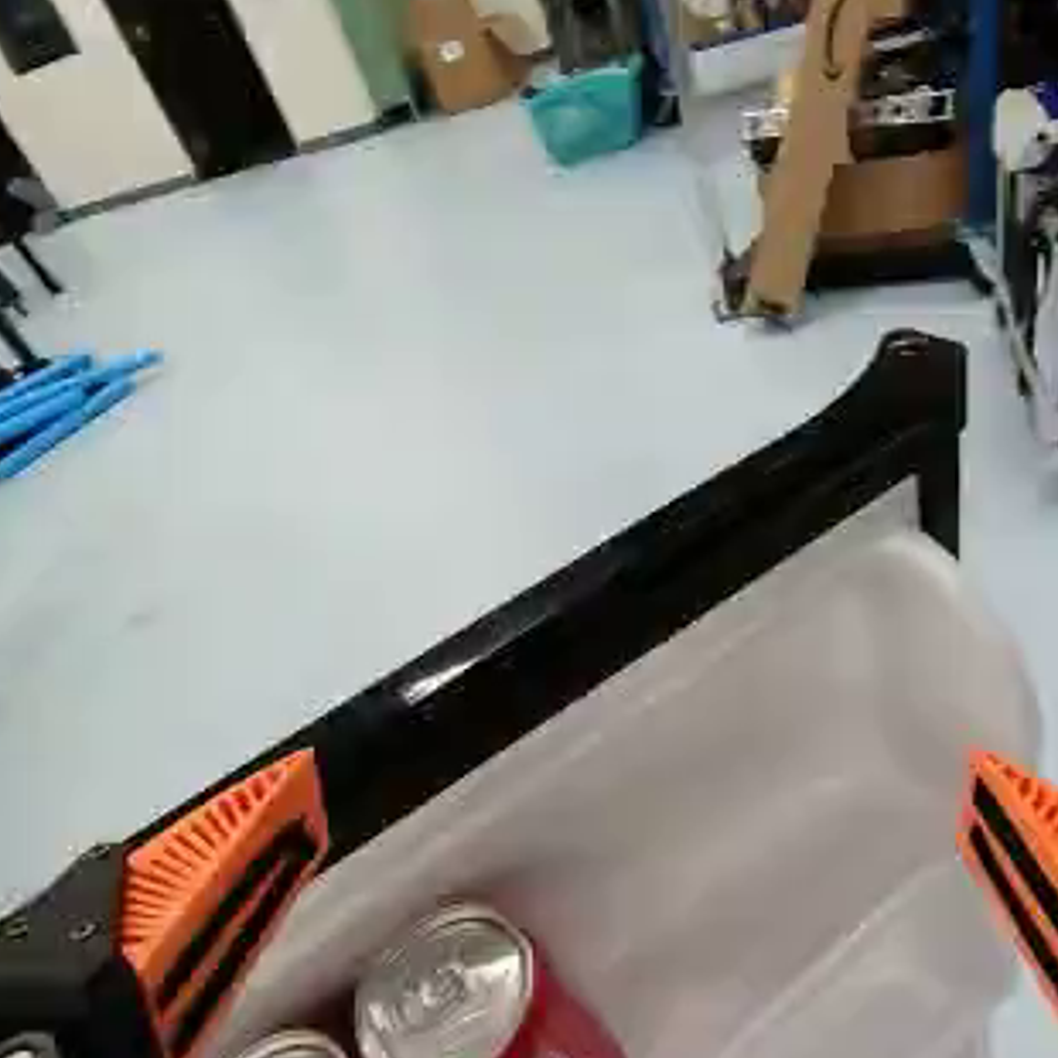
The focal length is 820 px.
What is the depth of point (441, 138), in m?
5.186
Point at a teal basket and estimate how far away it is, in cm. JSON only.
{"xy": [581, 114], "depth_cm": 367.3}
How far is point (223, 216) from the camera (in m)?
5.183
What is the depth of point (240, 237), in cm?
460.7
